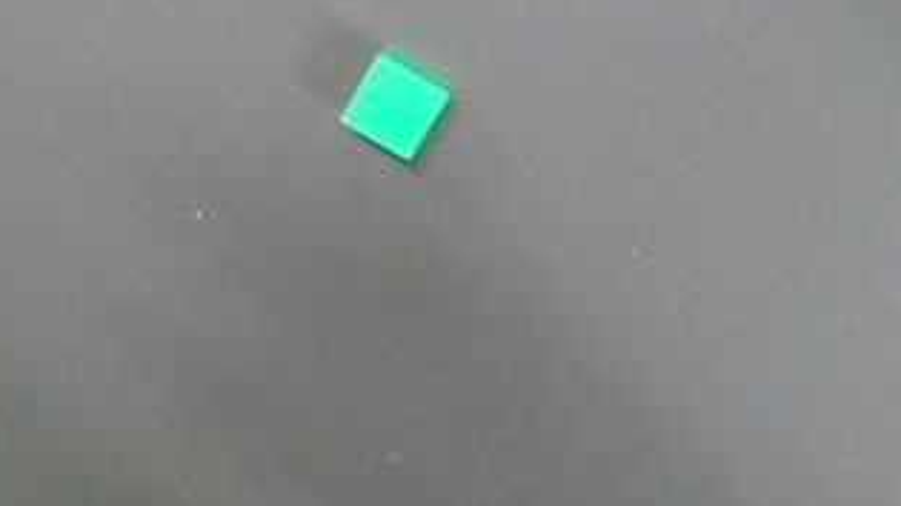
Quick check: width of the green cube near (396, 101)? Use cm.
3.7 cm
